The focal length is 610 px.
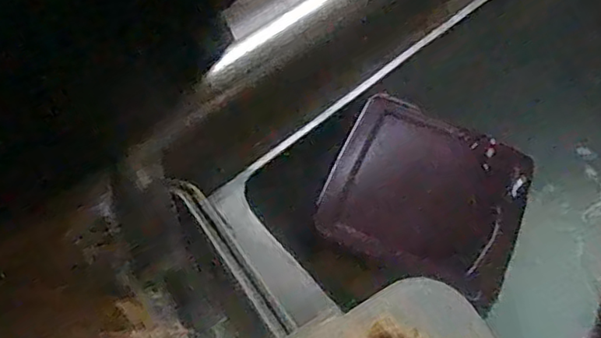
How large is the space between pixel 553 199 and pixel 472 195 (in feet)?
0.26

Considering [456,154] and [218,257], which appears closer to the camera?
[218,257]

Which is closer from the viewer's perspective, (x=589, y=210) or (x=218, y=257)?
(x=218, y=257)

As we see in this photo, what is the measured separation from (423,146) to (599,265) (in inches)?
7.28

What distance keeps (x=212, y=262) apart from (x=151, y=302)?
0.05 metres

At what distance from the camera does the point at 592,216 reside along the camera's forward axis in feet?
1.81

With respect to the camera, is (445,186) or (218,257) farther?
(445,186)

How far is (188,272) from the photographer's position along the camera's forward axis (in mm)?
402

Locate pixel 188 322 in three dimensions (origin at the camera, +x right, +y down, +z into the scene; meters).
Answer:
(-0.070, 0.096, 0.383)

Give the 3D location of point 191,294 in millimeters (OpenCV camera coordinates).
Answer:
(-70, 81, 395)

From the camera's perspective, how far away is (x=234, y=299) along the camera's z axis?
0.40 metres

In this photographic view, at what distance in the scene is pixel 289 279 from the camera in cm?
50.1

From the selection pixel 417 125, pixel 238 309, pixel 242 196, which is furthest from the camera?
pixel 417 125

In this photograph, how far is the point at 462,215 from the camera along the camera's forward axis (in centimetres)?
55.3

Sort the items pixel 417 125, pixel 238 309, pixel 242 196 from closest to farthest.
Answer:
pixel 238 309 < pixel 242 196 < pixel 417 125

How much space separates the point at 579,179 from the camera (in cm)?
57.4

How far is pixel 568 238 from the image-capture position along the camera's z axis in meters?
0.56

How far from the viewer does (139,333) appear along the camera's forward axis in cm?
36.0

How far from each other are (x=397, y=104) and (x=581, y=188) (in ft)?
0.61

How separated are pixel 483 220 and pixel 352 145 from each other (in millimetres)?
137

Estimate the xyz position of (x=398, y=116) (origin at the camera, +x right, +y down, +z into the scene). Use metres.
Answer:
(0.094, -0.050, 0.585)

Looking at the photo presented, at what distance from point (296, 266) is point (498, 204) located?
0.20 m

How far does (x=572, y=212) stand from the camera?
0.56 meters
